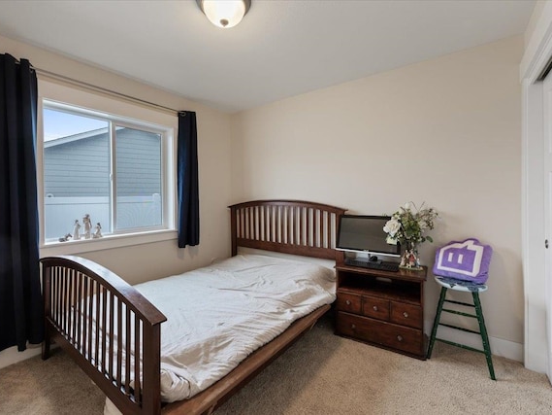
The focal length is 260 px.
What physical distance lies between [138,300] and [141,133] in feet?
7.56

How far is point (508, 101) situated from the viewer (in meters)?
2.14

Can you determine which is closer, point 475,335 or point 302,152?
point 475,335

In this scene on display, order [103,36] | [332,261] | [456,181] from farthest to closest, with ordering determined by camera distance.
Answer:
[332,261] → [456,181] → [103,36]

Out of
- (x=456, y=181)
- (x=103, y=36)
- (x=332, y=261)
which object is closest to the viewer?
(x=103, y=36)

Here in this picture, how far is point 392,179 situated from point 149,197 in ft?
8.52

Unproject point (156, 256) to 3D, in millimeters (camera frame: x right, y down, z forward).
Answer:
(-1332, 539, 2883)

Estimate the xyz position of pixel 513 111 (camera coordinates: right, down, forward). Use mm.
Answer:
(1822, -739, 2119)

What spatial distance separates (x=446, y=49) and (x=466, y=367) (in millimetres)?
2500

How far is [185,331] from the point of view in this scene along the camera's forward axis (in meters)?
1.55

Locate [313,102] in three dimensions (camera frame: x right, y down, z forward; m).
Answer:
(0.42, -1.19, 3.03)

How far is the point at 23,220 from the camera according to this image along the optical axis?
6.28 feet

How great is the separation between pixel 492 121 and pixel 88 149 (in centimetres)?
354

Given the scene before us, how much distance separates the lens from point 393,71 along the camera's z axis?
2576mm

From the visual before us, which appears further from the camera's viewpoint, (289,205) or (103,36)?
(289,205)

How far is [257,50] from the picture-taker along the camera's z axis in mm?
2167

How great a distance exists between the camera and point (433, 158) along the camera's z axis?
242 centimetres

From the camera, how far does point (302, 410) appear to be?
158 cm

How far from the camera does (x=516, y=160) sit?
6.93 ft

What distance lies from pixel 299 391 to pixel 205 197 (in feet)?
7.83

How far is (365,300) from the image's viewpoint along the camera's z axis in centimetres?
232

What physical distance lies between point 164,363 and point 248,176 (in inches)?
103

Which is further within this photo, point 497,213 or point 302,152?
point 302,152
